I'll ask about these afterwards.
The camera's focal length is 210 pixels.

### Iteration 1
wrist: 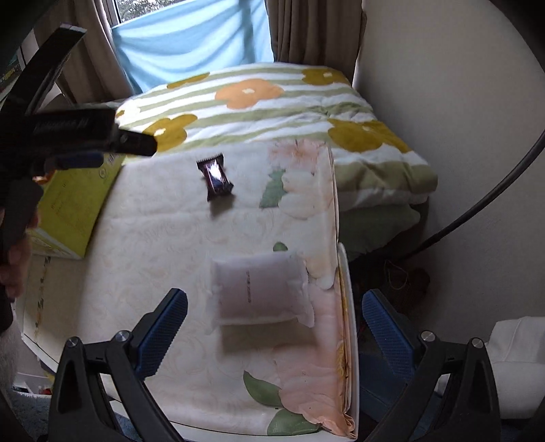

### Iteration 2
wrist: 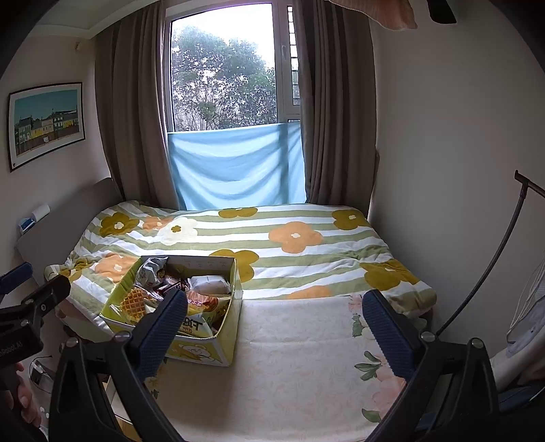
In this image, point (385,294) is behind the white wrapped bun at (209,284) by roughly 20.4 centimetres.
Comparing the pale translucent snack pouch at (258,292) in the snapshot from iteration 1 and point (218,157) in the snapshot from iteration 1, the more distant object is point (218,157) in the snapshot from iteration 1.
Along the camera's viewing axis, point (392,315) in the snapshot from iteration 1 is 7.9 centimetres out.
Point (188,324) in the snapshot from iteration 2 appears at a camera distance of 33.2 centimetres.
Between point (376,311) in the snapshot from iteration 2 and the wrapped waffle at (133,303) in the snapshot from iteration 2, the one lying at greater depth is the wrapped waffle at (133,303) in the snapshot from iteration 2.
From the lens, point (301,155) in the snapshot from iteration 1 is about 28.9 centimetres away.
